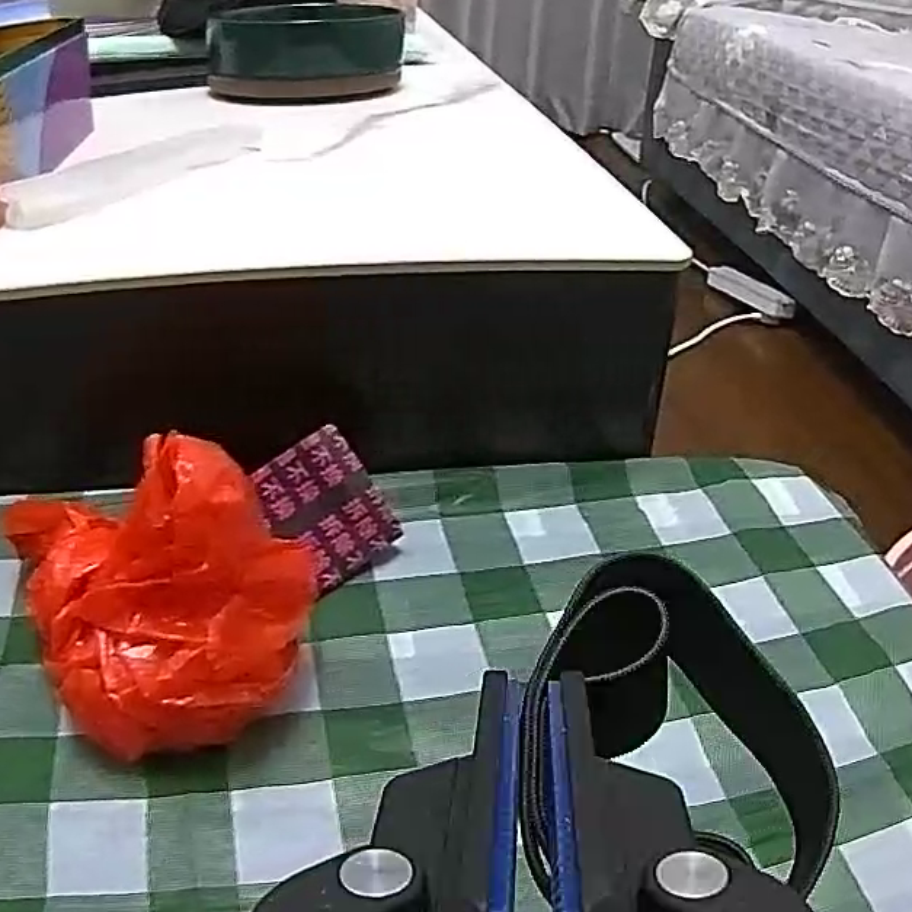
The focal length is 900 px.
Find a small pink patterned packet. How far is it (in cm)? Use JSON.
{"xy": [332, 502], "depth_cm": 32.4}
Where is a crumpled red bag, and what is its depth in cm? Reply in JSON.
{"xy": [166, 611], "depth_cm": 23.2}
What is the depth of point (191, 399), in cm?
33.1
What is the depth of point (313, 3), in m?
0.625
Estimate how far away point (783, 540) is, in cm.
36.5
